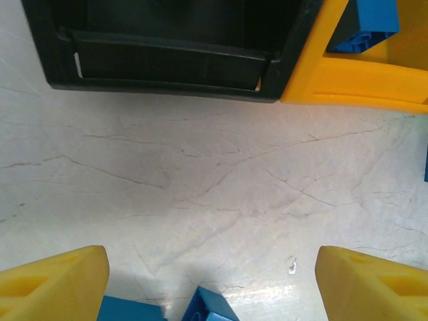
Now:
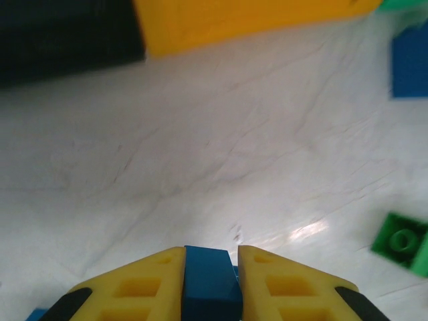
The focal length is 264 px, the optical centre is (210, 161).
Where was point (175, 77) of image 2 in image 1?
[274, 120]
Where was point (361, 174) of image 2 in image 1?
[395, 237]
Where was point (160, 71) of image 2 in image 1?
[264, 112]
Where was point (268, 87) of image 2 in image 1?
[339, 147]
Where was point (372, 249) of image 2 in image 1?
hidden
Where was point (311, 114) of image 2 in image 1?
[366, 177]
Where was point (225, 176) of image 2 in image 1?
[293, 210]
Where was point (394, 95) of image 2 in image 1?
[424, 180]
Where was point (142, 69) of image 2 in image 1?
[252, 106]
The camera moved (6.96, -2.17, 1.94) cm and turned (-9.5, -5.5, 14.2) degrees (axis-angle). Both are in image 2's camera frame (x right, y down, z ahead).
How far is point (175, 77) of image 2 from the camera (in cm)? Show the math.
In image 1: (274, 120)
Lens distortion: small
Corrected for the turn = (274, 120) rotated by (9.5, 5.5, -14.2) degrees = (286, 53)
Parallax in x = 286 - 175 = 111 px
Pixels from centre = 286 - 210 = 76 px
Depth = (focal length * move right - pixels from centre * move ahead) / parallax = (264 * 6.96 - 76 * 1.94) / 111 = (1837.44 - 147.44) / 111 = 1690 / 111 = 15.2 cm
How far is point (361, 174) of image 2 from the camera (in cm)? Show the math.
In image 1: (395, 237)
Lens distortion: small
Corrected for the turn = (395, 237) rotated by (9.5, 5.5, -14.2) degrees = (440, 143)
Parallax in x = 440 - 361 = 79 px
Pixels from centre = 440 - 210 = 230 px
Depth = (focal length * move right - pixels from centre * move ahead) / parallax = (264 * 6.96 - 230 * 1.94) / 79 = (1837.44 - 446.2) / 79 = 1391.24 / 79 = 17.6 cm
